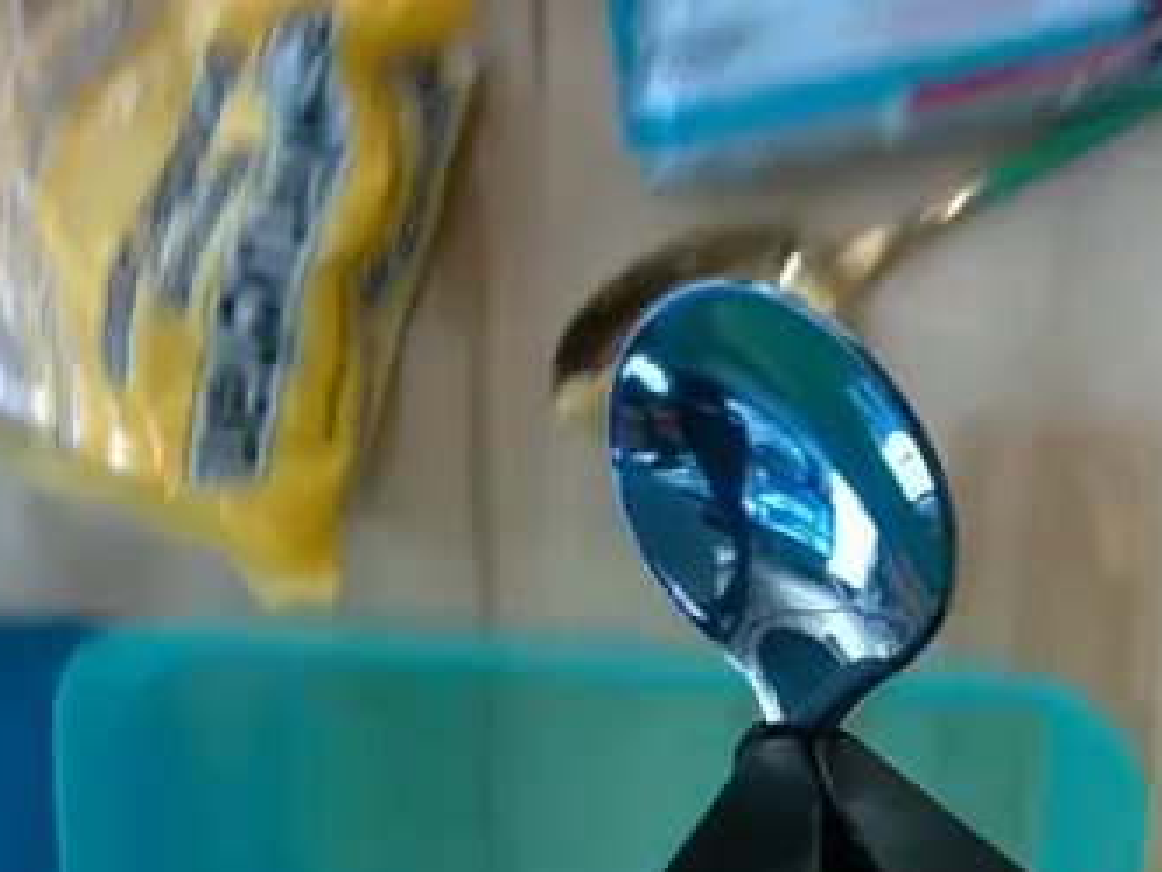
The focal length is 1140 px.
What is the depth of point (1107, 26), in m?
0.183
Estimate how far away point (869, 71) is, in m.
0.192
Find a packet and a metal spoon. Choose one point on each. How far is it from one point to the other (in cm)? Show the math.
Packet: at (194, 99), depth ≈ 20.9 cm
Metal spoon: at (778, 471), depth ≈ 11.4 cm
Gap in the image plane ≈ 12.9 cm
Depth gap = 20.9 - 11.4 = 9.5 cm
Distance = √(gap in the image plane² + depth gap²) = √(12.9² + 9.5²) = 16.0 cm
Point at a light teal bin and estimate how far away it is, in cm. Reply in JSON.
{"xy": [372, 817], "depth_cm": 26.4}
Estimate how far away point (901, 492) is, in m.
0.111
